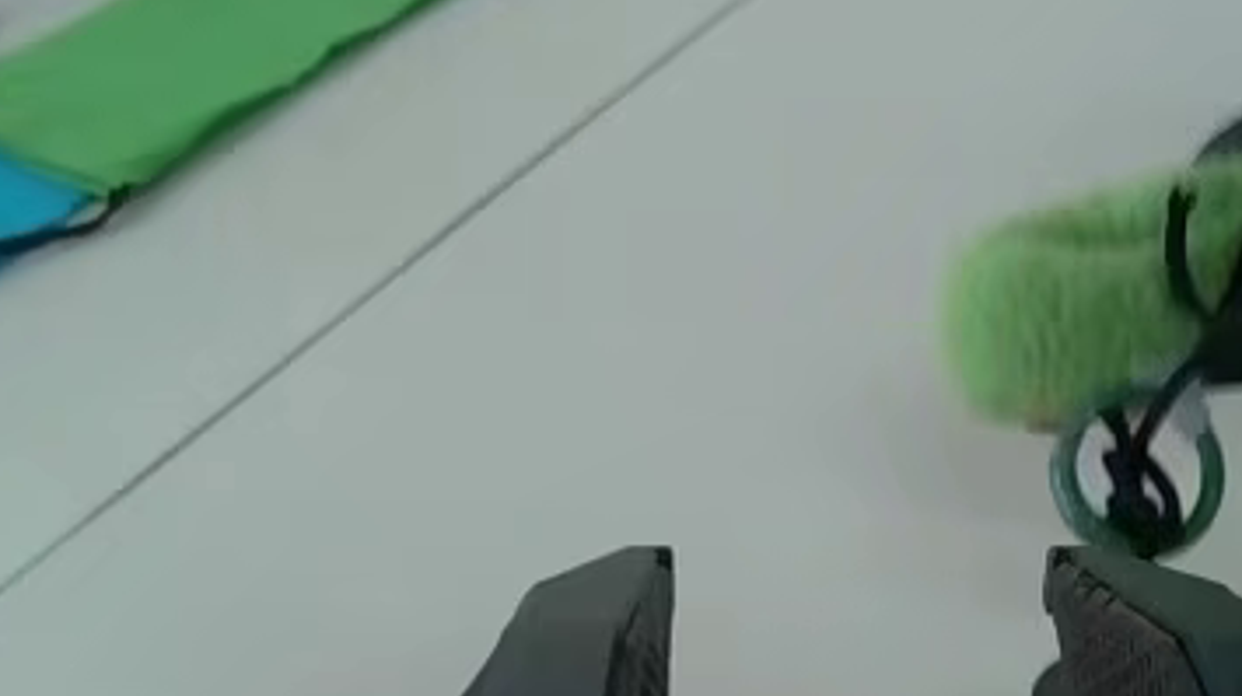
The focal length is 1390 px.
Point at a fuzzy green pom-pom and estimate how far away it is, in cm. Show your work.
Location: (1061, 313)
Endpoints: (1110, 189), (1189, 348)
Size in the image = sqrt((1189 - 1110)^2 + (348 - 189)^2) = 178 px
True size: about 2.3 cm
Distance from the camera = focal length * true size / size in the image = 1390 * 2.3 / 178 = 18.0 cm
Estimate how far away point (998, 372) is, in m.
0.182
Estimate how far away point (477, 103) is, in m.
0.389
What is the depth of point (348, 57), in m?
0.431
